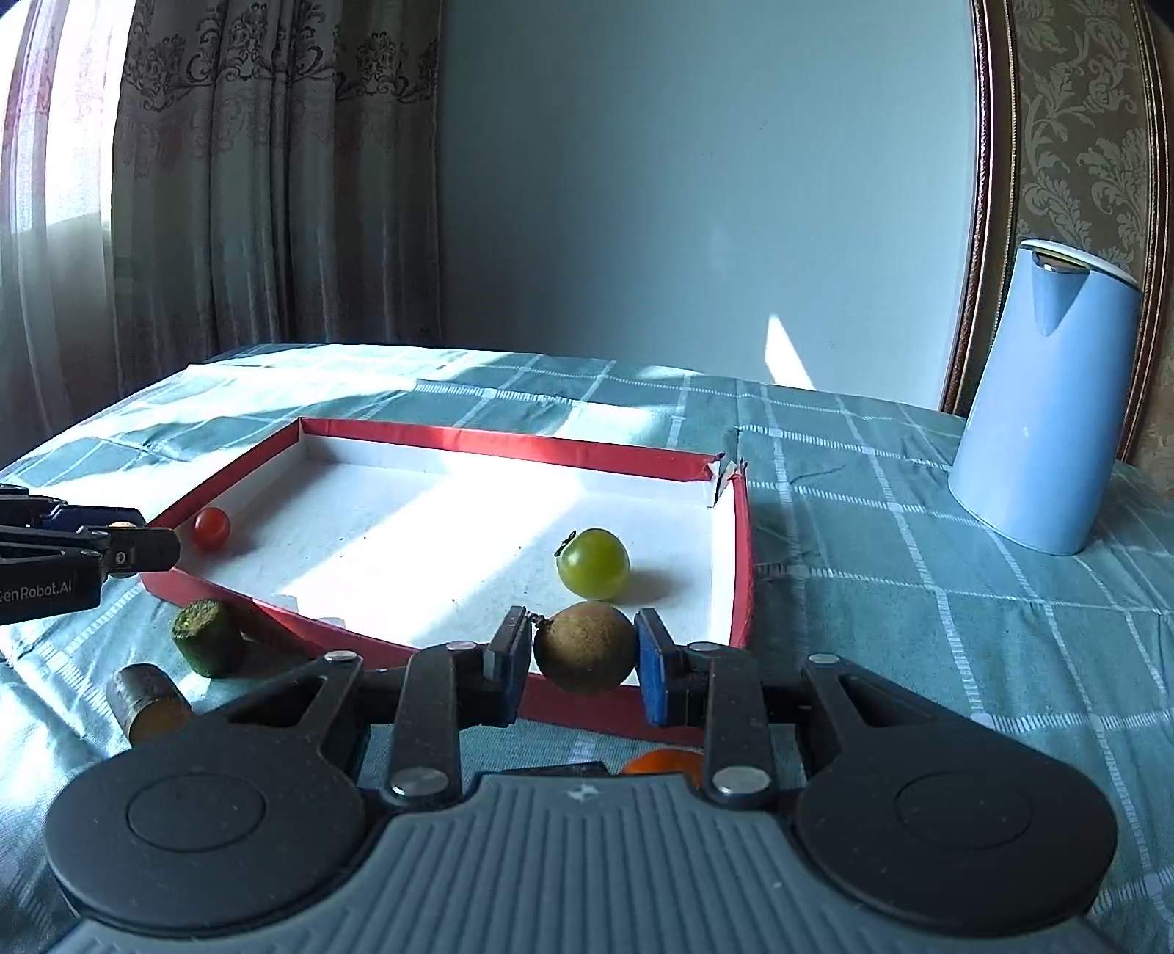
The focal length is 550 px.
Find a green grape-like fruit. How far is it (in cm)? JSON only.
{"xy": [593, 564], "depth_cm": 26.2}
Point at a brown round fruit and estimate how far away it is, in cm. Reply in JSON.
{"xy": [585, 647], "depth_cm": 12.8}
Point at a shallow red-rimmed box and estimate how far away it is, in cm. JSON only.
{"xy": [385, 541], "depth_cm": 30.8}
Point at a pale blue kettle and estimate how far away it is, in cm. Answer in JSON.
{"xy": [1033, 461], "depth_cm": 31.2}
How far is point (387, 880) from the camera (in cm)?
4.0
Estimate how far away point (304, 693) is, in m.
0.08
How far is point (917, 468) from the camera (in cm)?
43.6
